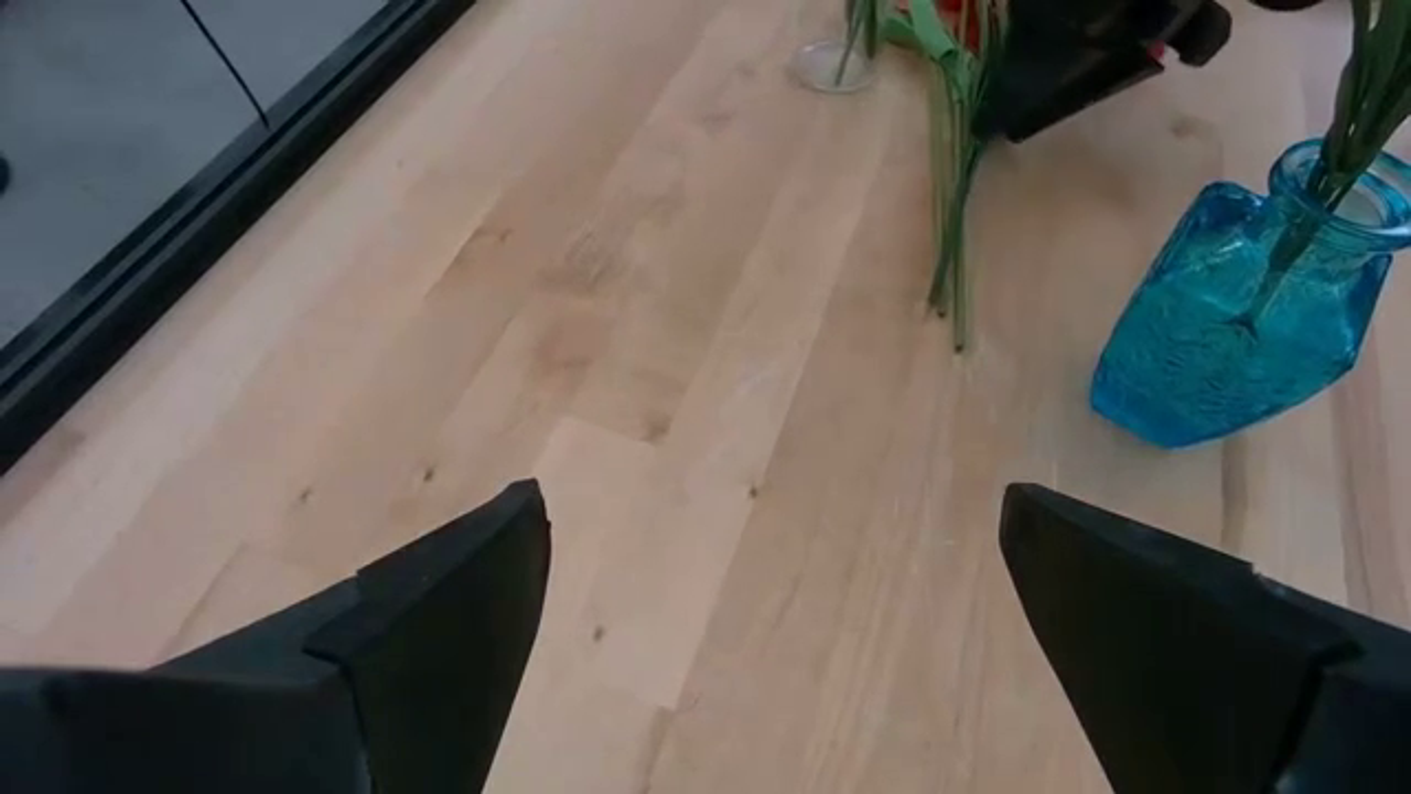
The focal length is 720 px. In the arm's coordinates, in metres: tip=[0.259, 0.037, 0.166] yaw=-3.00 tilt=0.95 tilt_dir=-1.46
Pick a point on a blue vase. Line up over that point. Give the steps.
Blue vase: at (1242, 327)
Where the gripper would land: (717, 735)
Gap right in the image: about 0.184 m
Gap up in the image: about 0.121 m
Image right, in the arm's axes = (cos(yaw), sin(yaw)) = (cos(-3.00), sin(-3.00)) = (-0.990, -0.141)
Image up, in the arm's axes = (-sin(yaw), cos(yaw)) = (0.141, -0.990)
Move = gap right * image right + gap up * image up = 0.184 * (-0.990, -0.141) + 0.121 * (0.141, -0.990) = (-0.165, -0.146) m
New position = tip + move = (0.259, 0.037) + (-0.165, -0.146) = (0.094, -0.109) m
Distance to move = sqrt((-0.165)^2 + (-0.146)^2) = 0.220 m
Lined up already (within 0.02 m)? 0.220 >= 0.02, so no
